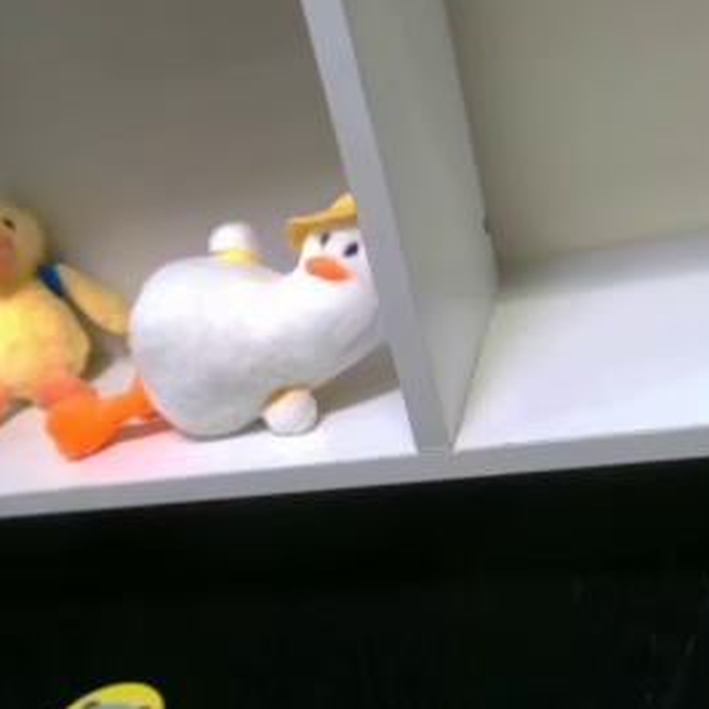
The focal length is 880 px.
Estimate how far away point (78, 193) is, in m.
0.49
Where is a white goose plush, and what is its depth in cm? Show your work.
Location: (246, 334)
Opposite edges: (187, 260), (230, 433)
Apparent size = sqrt((230 - 187)^2 + (433 - 260)^2) = 178 px
Physical size: about 7.6 cm
Distance = focal length * physical size / apparent size = 880 * 7.6 / 178 = 37.6 cm
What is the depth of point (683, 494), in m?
0.40
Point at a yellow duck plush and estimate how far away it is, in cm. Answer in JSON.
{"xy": [14, 315], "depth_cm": 46.8}
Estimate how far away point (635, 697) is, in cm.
30.6
